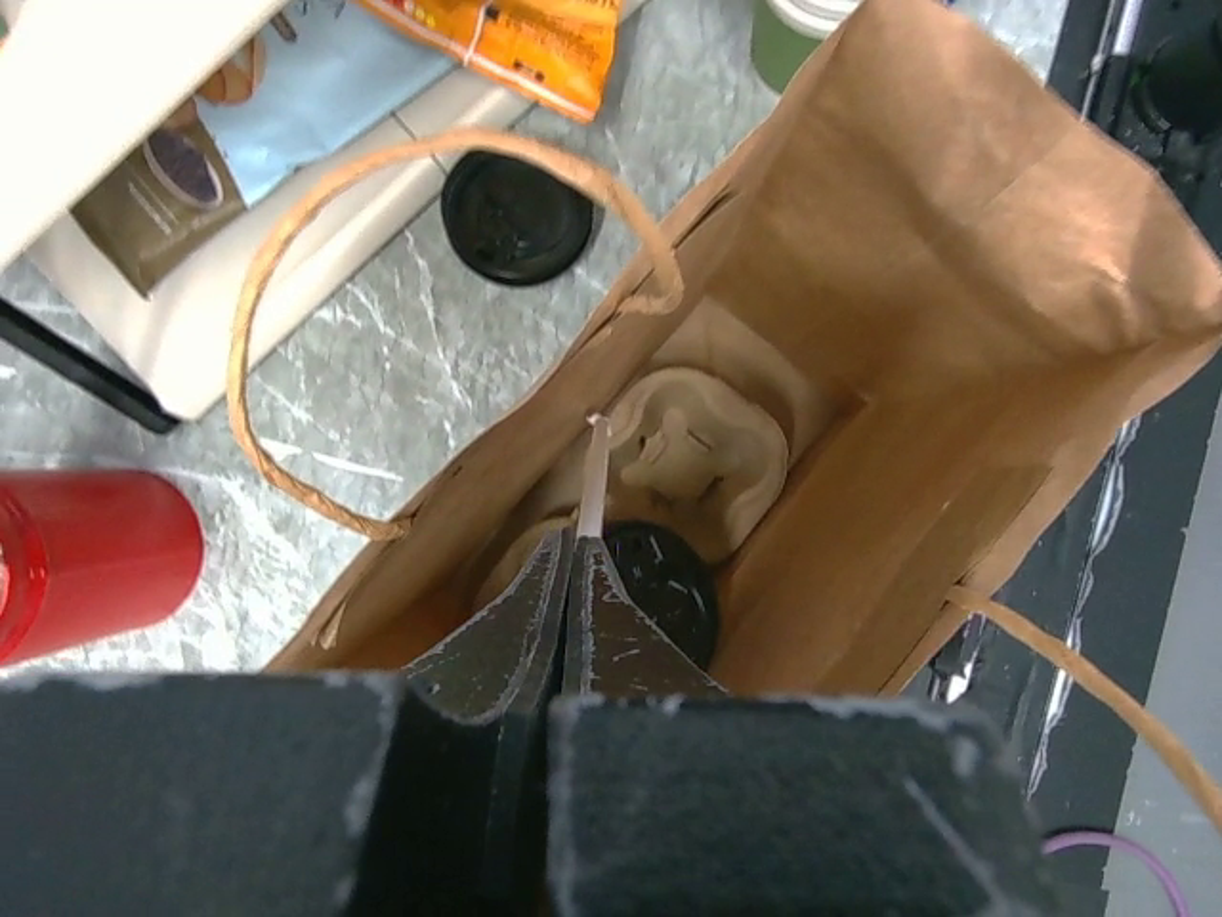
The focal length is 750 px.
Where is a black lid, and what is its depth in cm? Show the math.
Position in the image: (520, 228)
Endpoints: (447, 182), (573, 261)
Size in the image = sqrt((573 - 447)^2 + (261 - 182)^2) = 149 px
Physical size ≈ 9.0 cm
Depth = focal length * physical size / size in the image = 750 * 9.0 / 149 = 45.3 cm
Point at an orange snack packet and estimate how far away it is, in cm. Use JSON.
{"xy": [548, 48], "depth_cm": 42.0}
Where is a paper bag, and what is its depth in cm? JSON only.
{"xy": [930, 268], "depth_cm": 25.1}
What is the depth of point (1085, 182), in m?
0.181
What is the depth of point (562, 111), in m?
0.436
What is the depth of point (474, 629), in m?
0.095
